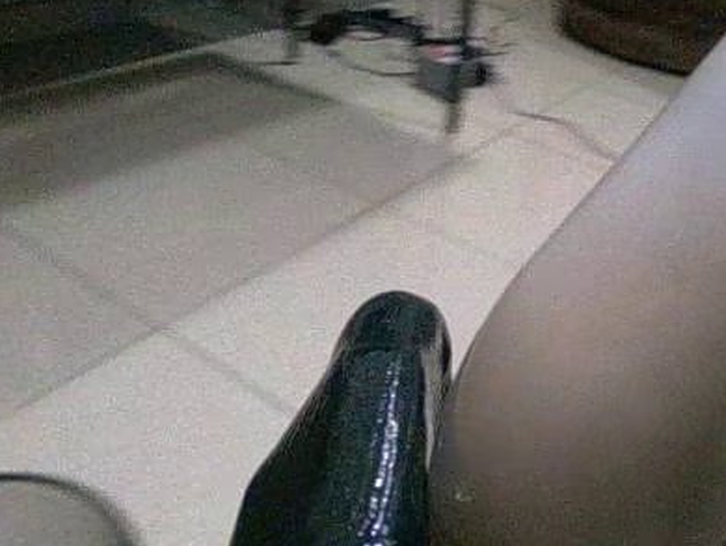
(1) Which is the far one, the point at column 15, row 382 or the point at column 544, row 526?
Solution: The point at column 15, row 382
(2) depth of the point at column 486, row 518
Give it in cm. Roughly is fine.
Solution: 6 cm
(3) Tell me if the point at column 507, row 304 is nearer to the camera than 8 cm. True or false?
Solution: True
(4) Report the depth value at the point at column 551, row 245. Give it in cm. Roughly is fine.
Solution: 6 cm
